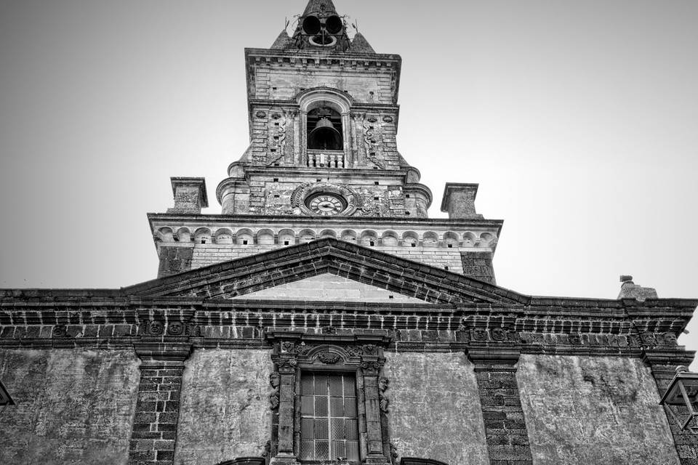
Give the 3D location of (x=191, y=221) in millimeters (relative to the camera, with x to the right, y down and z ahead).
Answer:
(-4512, -323, 23391)

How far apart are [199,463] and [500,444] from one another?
5.84 meters

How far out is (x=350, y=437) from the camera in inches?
628

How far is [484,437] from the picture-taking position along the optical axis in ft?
53.1

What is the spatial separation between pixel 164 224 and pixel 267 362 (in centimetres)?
789

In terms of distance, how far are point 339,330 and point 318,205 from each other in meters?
8.41

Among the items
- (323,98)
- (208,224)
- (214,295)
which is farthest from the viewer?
(323,98)

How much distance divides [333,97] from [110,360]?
49.7ft

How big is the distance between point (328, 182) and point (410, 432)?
11539 millimetres

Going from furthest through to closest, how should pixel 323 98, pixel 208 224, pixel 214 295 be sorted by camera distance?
pixel 323 98 → pixel 208 224 → pixel 214 295

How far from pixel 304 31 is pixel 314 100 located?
5.81m

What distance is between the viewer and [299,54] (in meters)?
30.1

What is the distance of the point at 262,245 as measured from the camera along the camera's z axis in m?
23.3

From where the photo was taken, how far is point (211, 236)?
76.3ft

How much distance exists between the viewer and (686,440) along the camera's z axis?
1648cm

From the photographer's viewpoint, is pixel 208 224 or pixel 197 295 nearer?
pixel 197 295

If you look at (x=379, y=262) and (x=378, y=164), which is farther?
(x=378, y=164)

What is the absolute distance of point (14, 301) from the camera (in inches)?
683

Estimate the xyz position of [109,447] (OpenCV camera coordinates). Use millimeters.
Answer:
(-4527, 4060, 15422)

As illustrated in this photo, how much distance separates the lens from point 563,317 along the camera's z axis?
1823cm

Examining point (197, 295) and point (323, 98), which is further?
point (323, 98)

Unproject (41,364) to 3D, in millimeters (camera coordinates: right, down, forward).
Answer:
(-6255, 2681, 16578)

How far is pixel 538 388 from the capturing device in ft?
56.0
